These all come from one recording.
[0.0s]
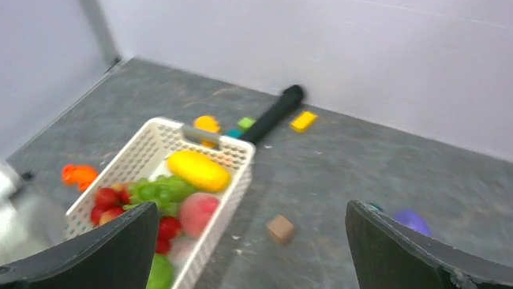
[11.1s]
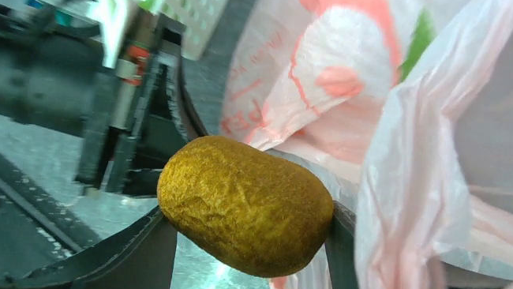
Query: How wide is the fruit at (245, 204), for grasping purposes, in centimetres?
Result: The width of the fruit at (245, 204) is 4.2 centimeters.
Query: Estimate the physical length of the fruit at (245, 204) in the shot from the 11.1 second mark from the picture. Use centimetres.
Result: The estimate for the length of the fruit at (245, 204) in the shot from the 11.1 second mark is 6.3 centimeters.
